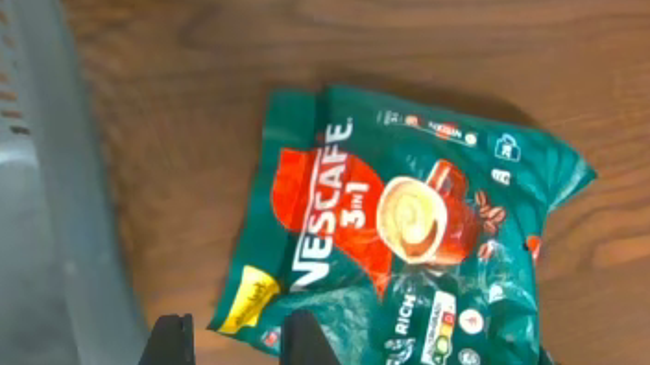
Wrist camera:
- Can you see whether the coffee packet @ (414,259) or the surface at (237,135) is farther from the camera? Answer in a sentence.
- The surface at (237,135) is the more distant one.
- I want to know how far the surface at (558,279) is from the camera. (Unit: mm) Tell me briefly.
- Roughly 489 millimetres.
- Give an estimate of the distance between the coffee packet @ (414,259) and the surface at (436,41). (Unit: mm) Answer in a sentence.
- I get 228 millimetres.
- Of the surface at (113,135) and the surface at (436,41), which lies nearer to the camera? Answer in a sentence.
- That's the surface at (113,135).
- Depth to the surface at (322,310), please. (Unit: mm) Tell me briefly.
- Estimated at 385 millimetres.
